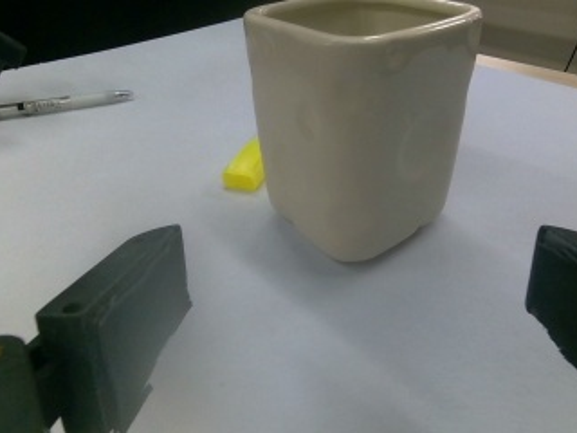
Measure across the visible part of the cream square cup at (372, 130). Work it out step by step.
Real span ≈ 9.3 cm
Opposite edges: (258, 130), (460, 130)
Span in the image = 460 − 258 = 202 px
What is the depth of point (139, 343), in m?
0.070
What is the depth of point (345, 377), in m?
0.149
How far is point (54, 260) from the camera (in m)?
0.208
